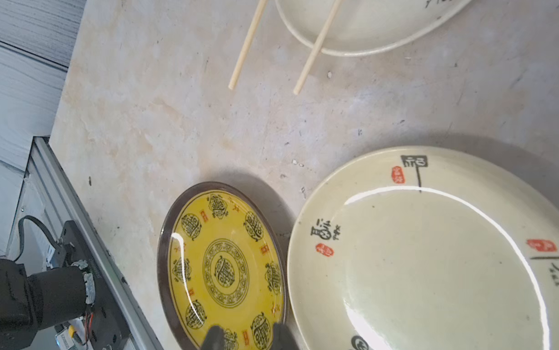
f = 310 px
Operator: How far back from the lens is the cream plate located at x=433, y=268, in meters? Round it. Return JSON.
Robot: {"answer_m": 0.19}
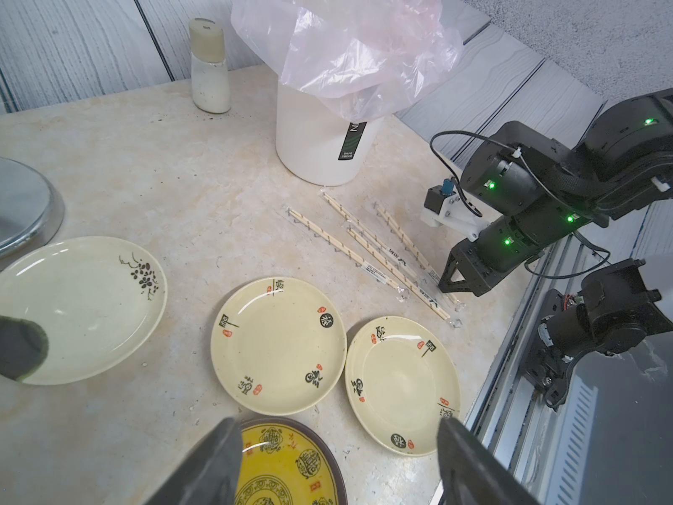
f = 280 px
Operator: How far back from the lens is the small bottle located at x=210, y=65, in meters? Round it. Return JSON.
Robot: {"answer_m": 0.45}
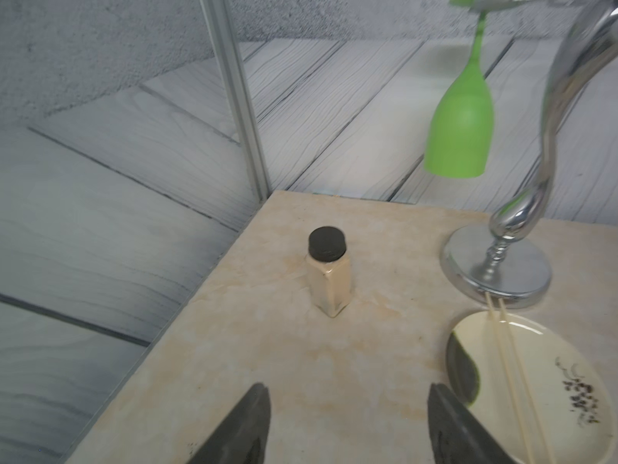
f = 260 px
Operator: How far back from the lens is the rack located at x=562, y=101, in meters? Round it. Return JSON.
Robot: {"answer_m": 0.22}
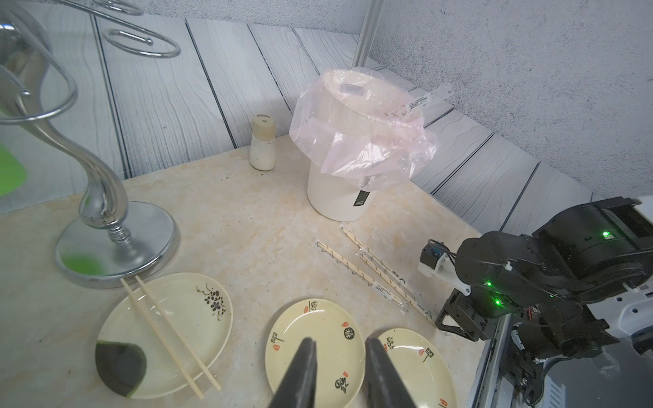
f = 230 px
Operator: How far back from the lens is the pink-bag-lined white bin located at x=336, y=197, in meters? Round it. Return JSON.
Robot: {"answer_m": 0.48}
